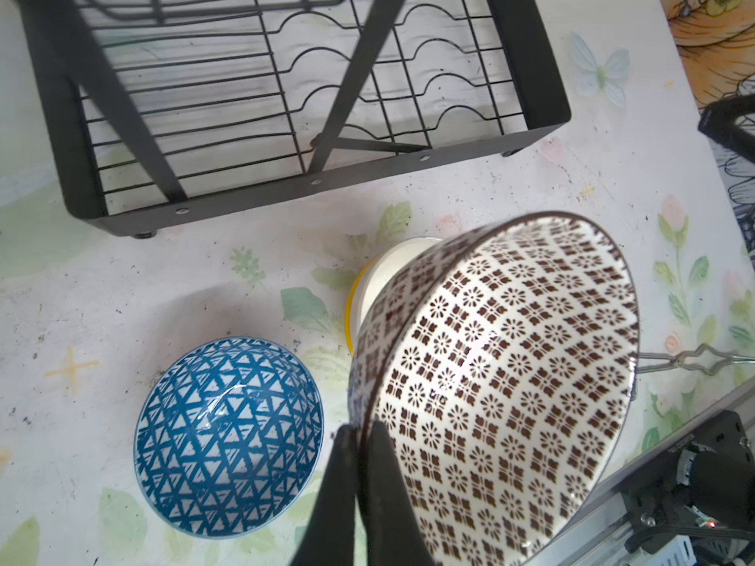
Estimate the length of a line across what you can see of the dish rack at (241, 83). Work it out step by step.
True span ≈ 41.1 cm
Edges: (40, 97), (566, 97)
Span in pixels = 566 - 40 = 526 px
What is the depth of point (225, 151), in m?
0.30
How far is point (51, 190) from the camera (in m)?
0.26
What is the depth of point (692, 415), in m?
0.41
